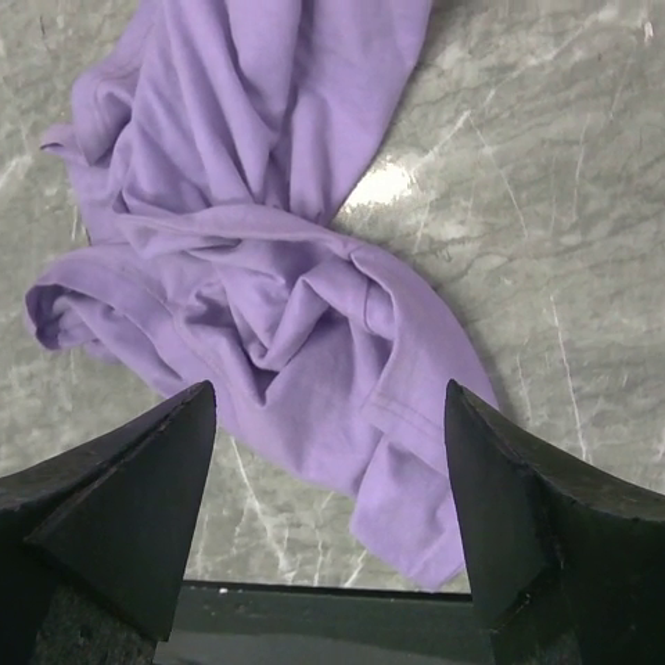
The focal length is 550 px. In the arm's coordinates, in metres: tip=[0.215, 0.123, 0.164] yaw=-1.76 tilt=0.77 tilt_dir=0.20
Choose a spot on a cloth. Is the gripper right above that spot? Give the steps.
Cloth: pixel (219, 137)
Going straight down, the gripper lands at: (421, 329)
Offset right in the picture ≈ -0.106 m
Offset up in the picture ≈ 0.093 m
Picture right, in the arm's axes = (cos(yaw), sin(yaw)) = (cos(-1.76), sin(-1.76)) = (-0.188, -0.982)
Picture up, in the arm's axes = (-sin(yaw), cos(yaw)) = (0.982, -0.188)
Move = offset right × picture right + offset up × picture up = -0.106 × (-0.188, -0.982) + 0.093 × (0.982, -0.188) = (0.111, 0.087) m
Goal = tip + move = (0.215, 0.123) + (0.111, 0.087) = (0.326, 0.210) m
Length of the move = √(0.111² + 0.087²) = 0.141 m
Lined up (within 0.02 m)? 0.141 ≥ 0.02, so no
